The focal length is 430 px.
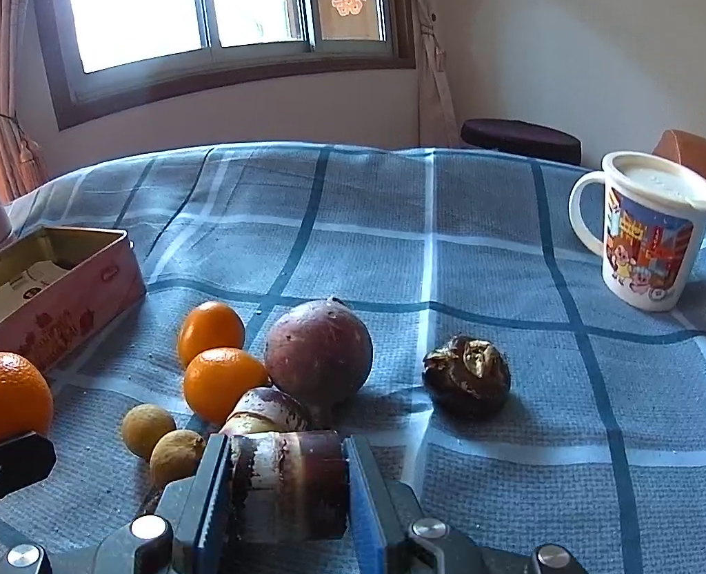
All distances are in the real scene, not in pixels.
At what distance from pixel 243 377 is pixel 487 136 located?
1.955 m

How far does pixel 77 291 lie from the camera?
0.766ft

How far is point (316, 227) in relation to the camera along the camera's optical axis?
0.359m

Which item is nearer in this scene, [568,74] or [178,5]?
[178,5]

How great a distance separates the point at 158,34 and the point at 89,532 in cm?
155.0

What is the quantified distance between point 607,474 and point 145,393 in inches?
9.26

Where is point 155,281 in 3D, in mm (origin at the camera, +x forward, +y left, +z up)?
(300, 150, 7)

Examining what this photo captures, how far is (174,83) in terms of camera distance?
1.205 meters

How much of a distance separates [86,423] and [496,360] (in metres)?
0.207

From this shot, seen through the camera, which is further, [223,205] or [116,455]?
[223,205]

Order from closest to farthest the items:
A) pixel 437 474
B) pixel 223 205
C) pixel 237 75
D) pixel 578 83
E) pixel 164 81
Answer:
pixel 437 474
pixel 223 205
pixel 164 81
pixel 237 75
pixel 578 83

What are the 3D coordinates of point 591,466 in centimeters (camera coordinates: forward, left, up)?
(16.0, -11.4, -7.6)

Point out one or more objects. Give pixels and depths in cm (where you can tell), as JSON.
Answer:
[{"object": "cartoon mug", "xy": [649, 231]}, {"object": "large orange", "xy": [1, 400], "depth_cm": 10.0}, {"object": "tin box", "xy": [52, 338], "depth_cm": 21.7}, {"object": "blue checked tablecloth", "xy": [590, 483], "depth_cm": 15.2}, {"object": "dark water chestnut", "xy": [467, 376]}, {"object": "passion fruit", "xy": [319, 352], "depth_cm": 17.1}]

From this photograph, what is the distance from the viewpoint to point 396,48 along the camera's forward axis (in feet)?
6.732

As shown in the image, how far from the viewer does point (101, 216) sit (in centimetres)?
40.4

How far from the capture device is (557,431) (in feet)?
0.586

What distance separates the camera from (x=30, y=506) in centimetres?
13.0

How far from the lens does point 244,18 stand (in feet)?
4.653
